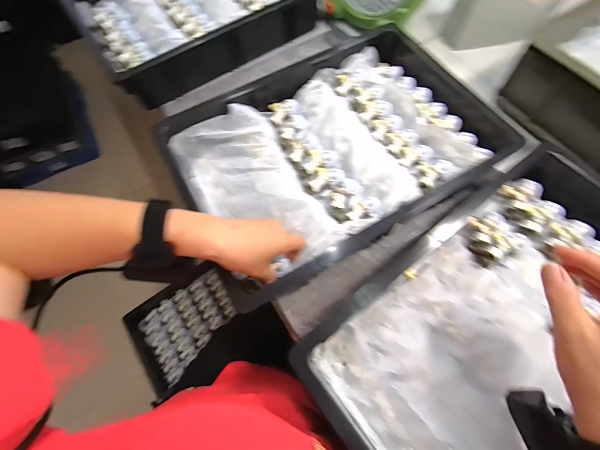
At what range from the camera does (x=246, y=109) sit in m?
0.425

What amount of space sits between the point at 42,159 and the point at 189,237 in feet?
7.166

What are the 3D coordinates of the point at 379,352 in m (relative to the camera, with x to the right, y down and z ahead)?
(0.096, 0.155, 0.336)

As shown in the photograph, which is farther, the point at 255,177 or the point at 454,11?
the point at 454,11

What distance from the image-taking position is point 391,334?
34.2cm

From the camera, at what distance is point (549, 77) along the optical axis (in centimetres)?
43.2

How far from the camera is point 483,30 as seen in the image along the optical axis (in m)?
0.522

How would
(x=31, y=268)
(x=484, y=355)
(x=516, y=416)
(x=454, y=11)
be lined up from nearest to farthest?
(x=31, y=268), (x=516, y=416), (x=484, y=355), (x=454, y=11)

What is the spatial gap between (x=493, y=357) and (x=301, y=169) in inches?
13.94

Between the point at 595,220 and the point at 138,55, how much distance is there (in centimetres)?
78.2

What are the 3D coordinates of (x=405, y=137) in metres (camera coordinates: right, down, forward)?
(0.165, -0.137, 0.434)

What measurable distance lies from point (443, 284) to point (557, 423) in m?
0.164

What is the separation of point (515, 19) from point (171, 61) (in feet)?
1.996

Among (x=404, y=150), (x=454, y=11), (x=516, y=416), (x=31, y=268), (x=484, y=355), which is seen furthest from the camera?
(x=454, y=11)

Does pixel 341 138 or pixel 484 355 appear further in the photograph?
pixel 341 138

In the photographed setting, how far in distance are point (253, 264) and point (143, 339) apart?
3.256 ft

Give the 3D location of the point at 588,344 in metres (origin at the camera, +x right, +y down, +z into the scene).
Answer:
(0.227, 0.094, 0.219)

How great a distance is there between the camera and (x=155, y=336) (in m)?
1.021

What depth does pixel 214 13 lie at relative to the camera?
53.5cm

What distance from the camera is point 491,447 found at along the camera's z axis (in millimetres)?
299

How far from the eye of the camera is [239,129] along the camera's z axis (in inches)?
16.86

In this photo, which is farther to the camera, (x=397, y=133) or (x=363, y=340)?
(x=397, y=133)

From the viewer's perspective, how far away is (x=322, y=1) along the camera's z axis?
584 millimetres
